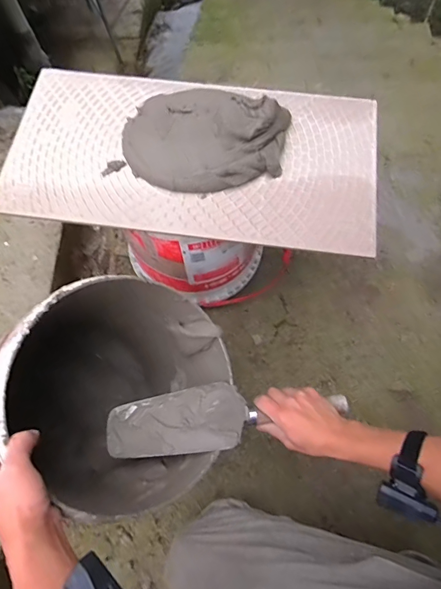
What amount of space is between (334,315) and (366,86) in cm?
126.3

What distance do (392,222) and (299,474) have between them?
2.151 ft

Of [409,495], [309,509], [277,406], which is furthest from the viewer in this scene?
[309,509]

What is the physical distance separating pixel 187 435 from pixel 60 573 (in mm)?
223

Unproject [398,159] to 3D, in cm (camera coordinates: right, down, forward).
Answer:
(48.8, -37.0, 100.9)

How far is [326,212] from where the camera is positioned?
1.849 ft

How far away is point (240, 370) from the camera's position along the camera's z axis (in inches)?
33.51

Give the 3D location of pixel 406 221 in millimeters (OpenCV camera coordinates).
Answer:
(482, -189, 957)

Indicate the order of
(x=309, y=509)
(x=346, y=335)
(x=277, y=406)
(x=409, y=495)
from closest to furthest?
(x=409, y=495)
(x=277, y=406)
(x=309, y=509)
(x=346, y=335)

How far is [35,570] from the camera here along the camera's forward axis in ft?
1.134

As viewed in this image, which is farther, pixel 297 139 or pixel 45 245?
pixel 45 245

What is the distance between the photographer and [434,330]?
2.847 ft

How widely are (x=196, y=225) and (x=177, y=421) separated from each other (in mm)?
295

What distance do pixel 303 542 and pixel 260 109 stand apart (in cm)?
65.3

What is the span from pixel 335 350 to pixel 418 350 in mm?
190

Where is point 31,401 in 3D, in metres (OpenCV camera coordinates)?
(-0.317, 0.180, 0.618)

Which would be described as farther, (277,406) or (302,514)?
(302,514)

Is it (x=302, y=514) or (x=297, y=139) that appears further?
(x=302, y=514)

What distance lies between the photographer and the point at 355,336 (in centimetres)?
86.8

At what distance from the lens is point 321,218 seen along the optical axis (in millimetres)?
561

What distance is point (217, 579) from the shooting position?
54.2cm

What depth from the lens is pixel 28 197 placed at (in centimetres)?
57.8

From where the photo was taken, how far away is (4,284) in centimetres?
79.5
